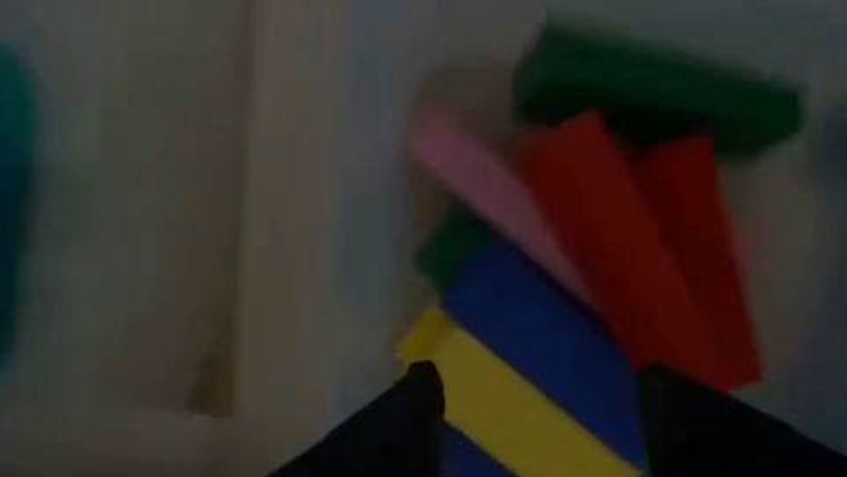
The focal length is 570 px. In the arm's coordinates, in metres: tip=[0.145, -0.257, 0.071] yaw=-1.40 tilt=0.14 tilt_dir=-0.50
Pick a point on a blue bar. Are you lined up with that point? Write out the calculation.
Blue bar: at (544, 324)
Where the gripper would land: (518, 317)
Offset right in the picture ≈ 0.007 m
Offset up in the picture ≈ -0.002 m
Picture right, in the arm's axes = (cos(yaw), sin(yaw)) = (cos(-1.40), sin(-1.40)) = (0.170, -0.985)
Picture up, in the arm's axes = (-sin(yaw), cos(yaw)) = (0.985, 0.170)
Move = offset right × picture right + offset up × picture up = 0.007 × (0.170, -0.985) + (-0.002) × (0.985, 0.170) = (-0.001, -0.007) m
New position = tip + move = (0.145, -0.257) + (-0.001, -0.007) = (0.144, -0.264) m
Length of the move = √((-0.001)² + (-0.007)²) = 0.007 m
Lined up (within 0.02 m)? 0.007 < 0.02, so yes
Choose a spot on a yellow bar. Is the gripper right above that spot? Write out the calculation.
Yellow bar: at (517, 423)
Where the gripper would land: (518, 317)
Offset right in the picture ≈ 0.000 m
Offset up in the picture ≈ -0.033 m
Picture right, in the arm's axes = (cos(yaw), sin(yaw)) = (cos(-1.40), sin(-1.40)) = (0.170, -0.985)
Picture up, in the arm's axes = (-sin(yaw), cos(yaw)) = (0.985, 0.170)
Move = offset right × picture right + offset up × picture up = 0.000 × (0.170, -0.985) + (-0.033) × (0.985, 0.170) = (-0.033, -0.006) m
New position = tip + move = (0.145, -0.257) + (-0.033, -0.006) = (0.112, -0.263) m
Length of the move = √((-0.033)² + (-0.006)²) = 0.034 m
Lined up (within 0.02 m)? 0.034 ≥ 0.02, so no
